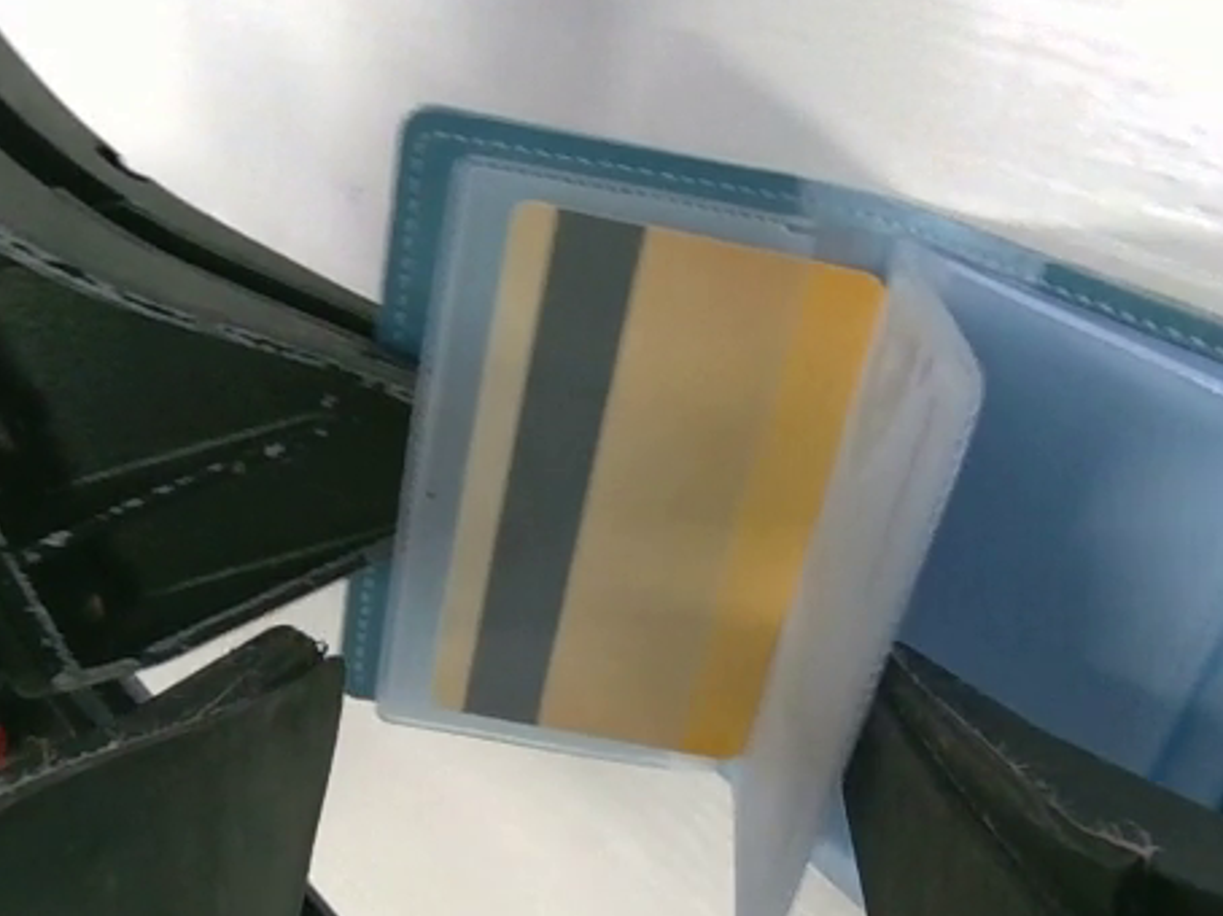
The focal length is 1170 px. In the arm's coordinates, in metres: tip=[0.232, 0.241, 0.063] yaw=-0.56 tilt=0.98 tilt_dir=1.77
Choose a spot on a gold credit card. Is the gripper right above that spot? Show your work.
Gold credit card: at (626, 443)
Going straight down, the gripper lands at: (642, 640)
Offset right in the image ≈ 0.000 m
Offset up in the image ≈ 0.027 m
Image right, in the arm's axes = (cos(yaw), sin(yaw)) = (cos(-0.56), sin(-0.56)) = (0.847, -0.531)
Image up, in the arm's axes = (-sin(yaw), cos(yaw)) = (0.531, 0.847)
Move = offset right * image right + offset up * image up = 0.000 * (0.847, -0.531) + 0.027 * (0.531, 0.847) = (0.014, 0.023) m
Goal = tip + move = (0.232, 0.241) + (0.014, 0.023) = (0.246, 0.264) m
Length of the move = sqrt(0.014^2 + 0.023^2) = 0.027 m
Lined up (within 0.02 m)? 0.027 >= 0.02, so no
